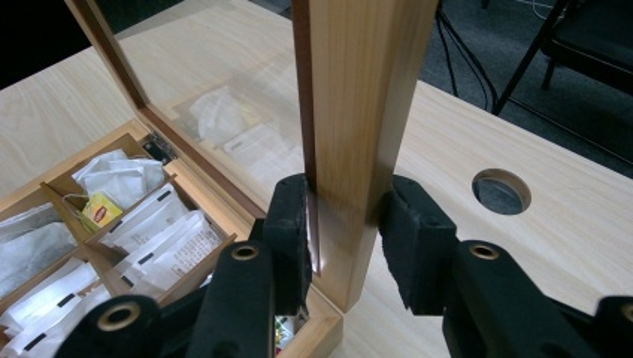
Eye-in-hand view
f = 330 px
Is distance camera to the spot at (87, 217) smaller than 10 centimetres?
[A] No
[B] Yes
[A]
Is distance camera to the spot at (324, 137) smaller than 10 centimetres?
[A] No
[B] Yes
[B]
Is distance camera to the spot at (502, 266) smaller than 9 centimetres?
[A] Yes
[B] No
[A]
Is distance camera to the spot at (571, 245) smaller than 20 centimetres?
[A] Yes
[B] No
[B]
